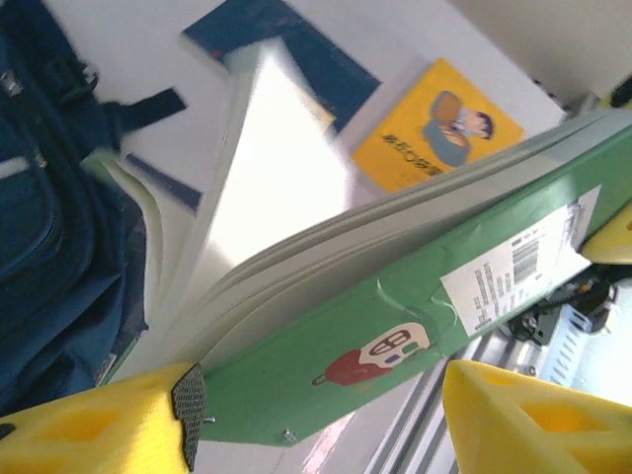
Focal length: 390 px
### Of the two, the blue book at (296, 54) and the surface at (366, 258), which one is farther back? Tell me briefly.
The blue book at (296, 54) is further.

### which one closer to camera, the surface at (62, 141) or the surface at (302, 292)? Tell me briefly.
It looks like the surface at (302, 292) is nearer.

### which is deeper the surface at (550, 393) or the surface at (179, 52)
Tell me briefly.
It's the surface at (179, 52).

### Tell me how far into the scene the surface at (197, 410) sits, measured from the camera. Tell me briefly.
Its depth is about 9.2 cm.

